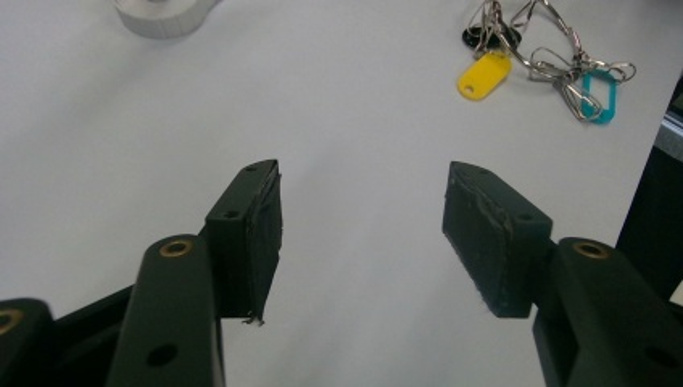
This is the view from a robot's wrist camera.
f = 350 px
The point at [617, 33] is 0.0 cm above the table.
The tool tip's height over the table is 9.4 cm.
